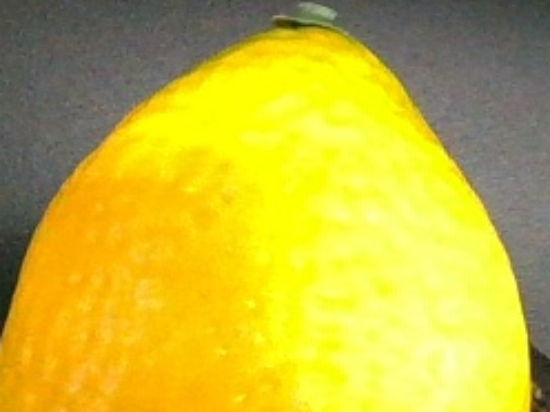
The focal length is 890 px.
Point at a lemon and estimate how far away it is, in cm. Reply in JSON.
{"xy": [258, 404], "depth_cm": 6.6}
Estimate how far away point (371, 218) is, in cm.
7.0
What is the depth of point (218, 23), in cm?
11.9
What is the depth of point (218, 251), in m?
0.069
